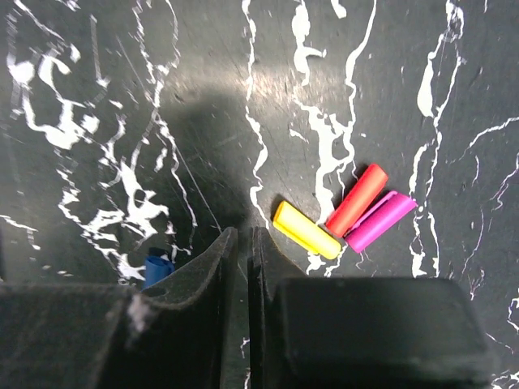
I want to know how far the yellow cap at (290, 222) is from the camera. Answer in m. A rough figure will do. 0.16 m from the camera.
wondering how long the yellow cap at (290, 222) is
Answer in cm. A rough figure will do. Roughly 4 cm.
